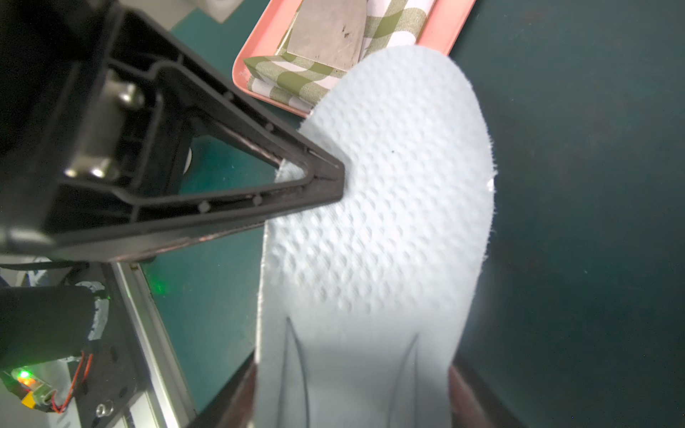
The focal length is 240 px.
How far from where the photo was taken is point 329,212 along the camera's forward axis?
87 millimetres

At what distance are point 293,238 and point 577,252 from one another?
0.185m

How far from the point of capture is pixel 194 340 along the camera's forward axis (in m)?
0.219

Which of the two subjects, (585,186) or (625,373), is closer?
(625,373)

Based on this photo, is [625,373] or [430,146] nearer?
[430,146]

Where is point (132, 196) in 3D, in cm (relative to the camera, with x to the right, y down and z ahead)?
(-5.6, -0.4, 6.3)

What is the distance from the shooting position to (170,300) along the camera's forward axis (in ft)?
0.783

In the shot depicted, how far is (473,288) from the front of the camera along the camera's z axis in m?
0.079

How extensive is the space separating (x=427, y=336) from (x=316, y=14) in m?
0.281

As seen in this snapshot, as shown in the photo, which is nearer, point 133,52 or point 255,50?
point 133,52

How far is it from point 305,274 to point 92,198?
5.8 centimetres

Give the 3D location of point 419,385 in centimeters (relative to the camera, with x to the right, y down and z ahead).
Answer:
(2.3, 5.0, 7.4)

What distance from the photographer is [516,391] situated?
14.7cm

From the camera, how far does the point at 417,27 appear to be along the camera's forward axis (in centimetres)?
21.4

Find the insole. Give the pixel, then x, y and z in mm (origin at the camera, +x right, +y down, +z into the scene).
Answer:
[370, 259], at (9, 16, 84)

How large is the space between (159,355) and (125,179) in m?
0.236

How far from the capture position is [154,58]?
0.071 meters

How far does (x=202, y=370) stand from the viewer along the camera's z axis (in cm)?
20.9
